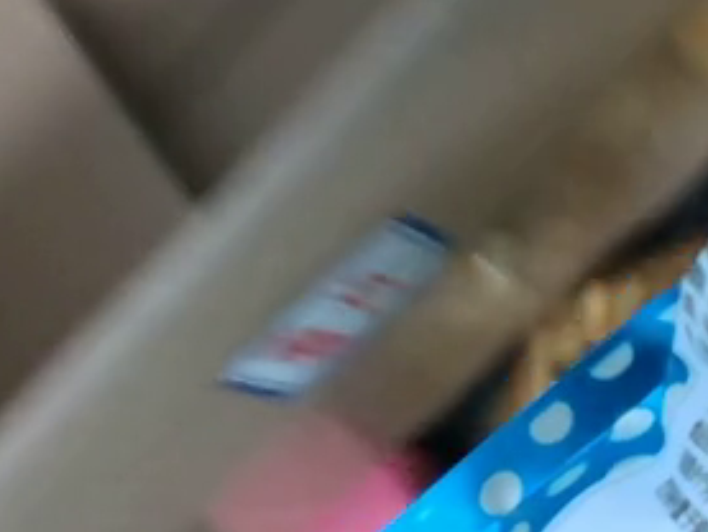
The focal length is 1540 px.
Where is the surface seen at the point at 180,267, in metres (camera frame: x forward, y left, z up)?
(0.215, 0.024, 0.000)

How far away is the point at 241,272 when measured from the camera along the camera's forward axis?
0.219 m

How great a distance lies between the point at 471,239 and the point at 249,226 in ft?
0.180

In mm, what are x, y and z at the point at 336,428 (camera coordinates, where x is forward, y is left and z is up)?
(287, 3, -30)

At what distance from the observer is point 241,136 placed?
0.379m

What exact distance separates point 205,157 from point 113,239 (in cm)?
3.1

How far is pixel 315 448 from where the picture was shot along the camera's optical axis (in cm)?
28.9

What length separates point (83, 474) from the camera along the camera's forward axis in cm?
23.9

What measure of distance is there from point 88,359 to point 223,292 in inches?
0.85

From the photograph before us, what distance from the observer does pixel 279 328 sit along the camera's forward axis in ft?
0.785

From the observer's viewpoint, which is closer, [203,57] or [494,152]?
[494,152]

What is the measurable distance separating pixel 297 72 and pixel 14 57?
8.1cm

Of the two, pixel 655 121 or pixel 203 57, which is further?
pixel 203 57

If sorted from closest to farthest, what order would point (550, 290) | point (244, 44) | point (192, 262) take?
point (192, 262)
point (550, 290)
point (244, 44)

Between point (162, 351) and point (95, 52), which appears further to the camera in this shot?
point (95, 52)

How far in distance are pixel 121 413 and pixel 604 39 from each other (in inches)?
3.57

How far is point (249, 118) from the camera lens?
37.9cm

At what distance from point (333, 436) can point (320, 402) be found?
0.060 feet

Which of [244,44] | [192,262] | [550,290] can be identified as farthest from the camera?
[244,44]

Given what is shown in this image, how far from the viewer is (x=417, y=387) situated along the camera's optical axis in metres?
0.295

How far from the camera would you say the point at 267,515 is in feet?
0.985

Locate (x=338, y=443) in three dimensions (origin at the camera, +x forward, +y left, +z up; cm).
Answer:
(29.4, 0.3, -3.4)

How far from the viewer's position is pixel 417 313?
0.266 meters
